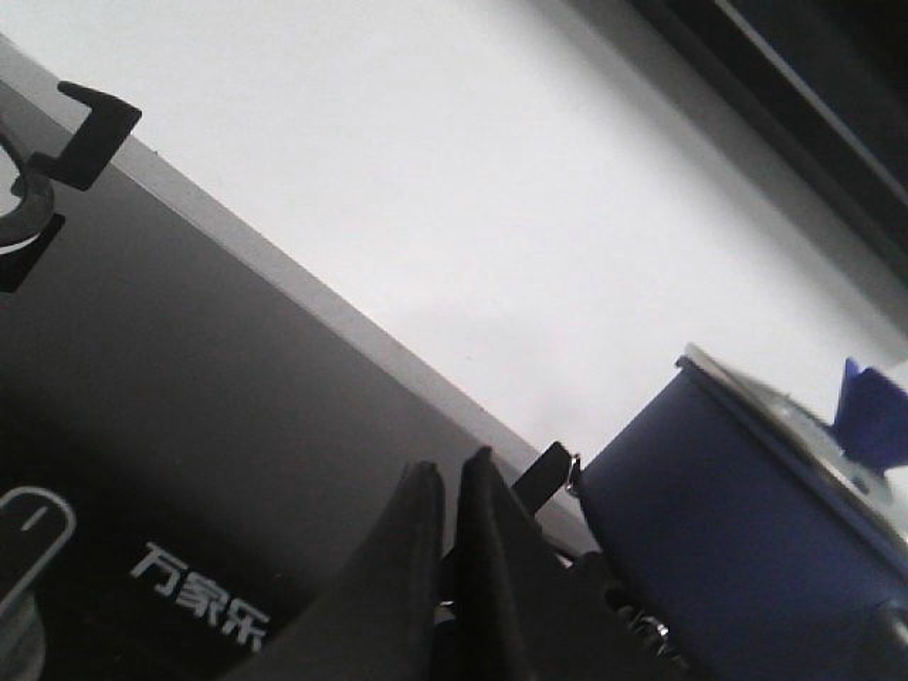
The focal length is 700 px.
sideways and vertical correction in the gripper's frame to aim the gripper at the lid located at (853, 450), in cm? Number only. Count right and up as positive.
[18.0, -9.5]
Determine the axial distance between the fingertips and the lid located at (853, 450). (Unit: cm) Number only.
17.2
